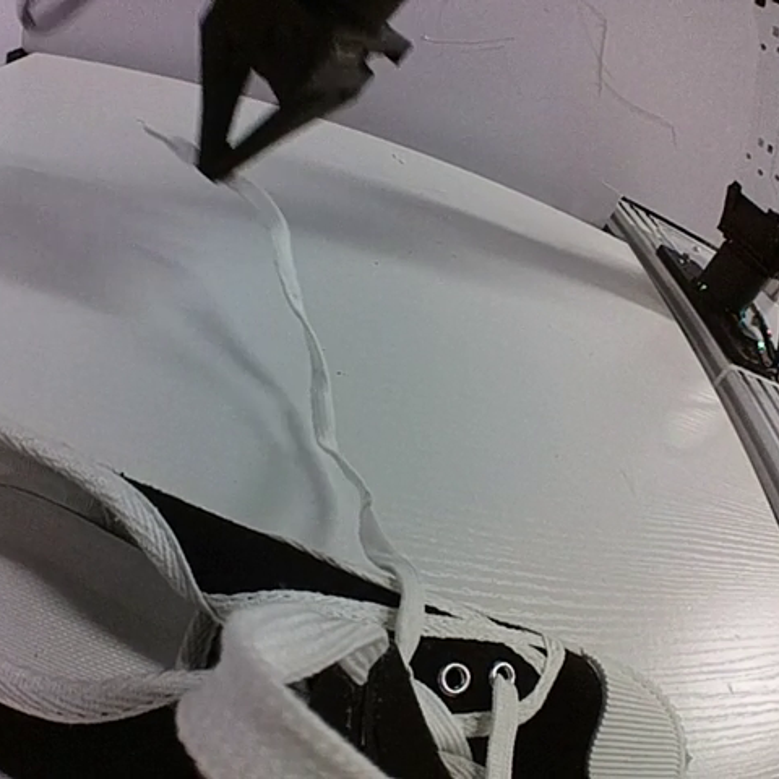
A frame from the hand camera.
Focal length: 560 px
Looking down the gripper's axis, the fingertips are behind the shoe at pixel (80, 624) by 1.5 centimeters.
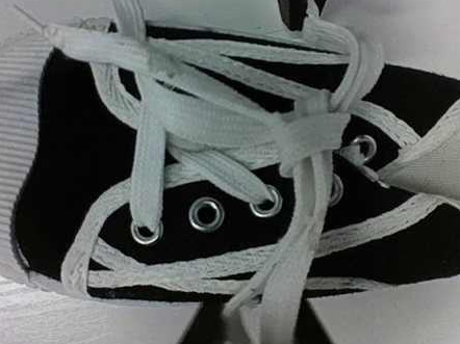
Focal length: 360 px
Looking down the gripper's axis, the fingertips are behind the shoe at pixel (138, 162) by 1.4 centimeters.
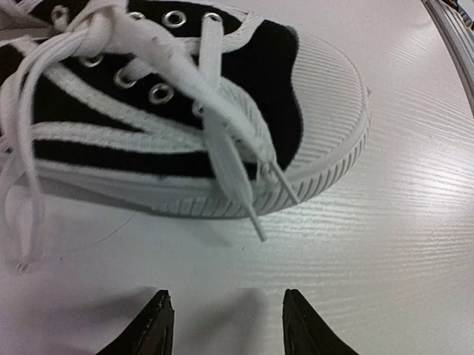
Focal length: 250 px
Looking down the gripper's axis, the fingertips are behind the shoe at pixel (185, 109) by 1.9 centimeters.
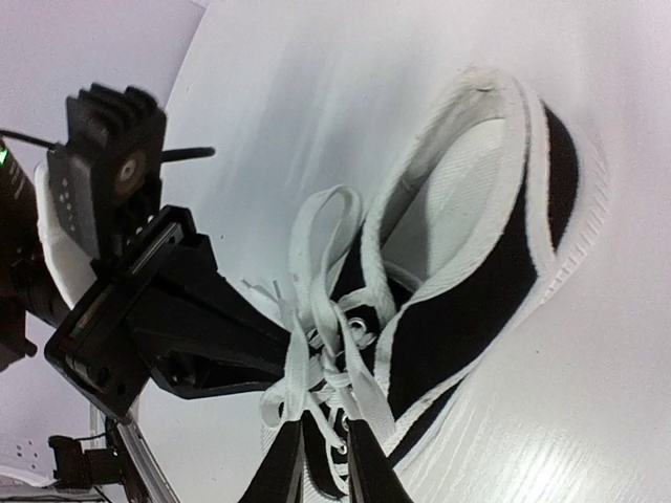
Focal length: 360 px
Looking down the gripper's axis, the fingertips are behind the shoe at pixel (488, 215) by 2.2 centimeters.
